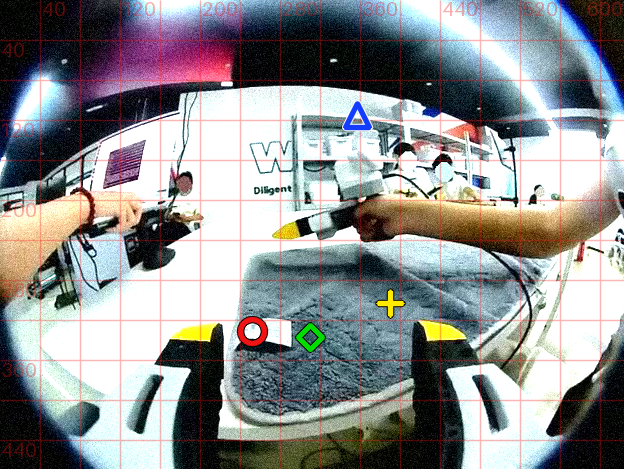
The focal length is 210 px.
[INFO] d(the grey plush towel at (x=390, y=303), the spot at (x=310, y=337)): 3.6in
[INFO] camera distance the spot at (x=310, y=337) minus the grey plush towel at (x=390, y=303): -1.6in
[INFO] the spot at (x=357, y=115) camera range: 112.0in
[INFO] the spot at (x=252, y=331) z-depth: 5.6in
